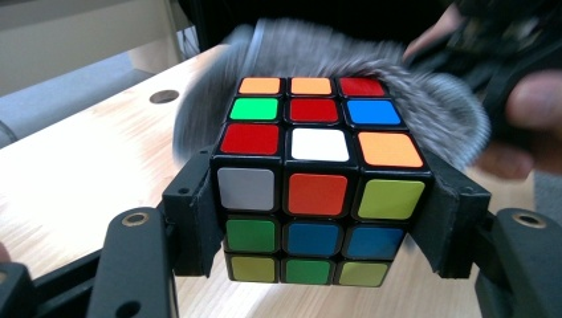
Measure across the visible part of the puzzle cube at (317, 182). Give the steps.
Real size: about 6.1 cm
Edge pixels: (212, 182), (430, 182)
Size in pixels = 430 - 212 = 218 px
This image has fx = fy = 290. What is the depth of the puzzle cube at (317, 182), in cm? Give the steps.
Depth = focal length * real size / size in pixels = 290 * 6.1 / 218 = 8.1 cm
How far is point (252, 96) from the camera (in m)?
0.106
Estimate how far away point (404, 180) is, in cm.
7.8
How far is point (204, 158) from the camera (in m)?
0.092
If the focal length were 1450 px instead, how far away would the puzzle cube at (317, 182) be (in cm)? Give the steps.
Depth = focal length * real size / size in pixels = 1450 * 6.1 / 218 = 40.6 cm
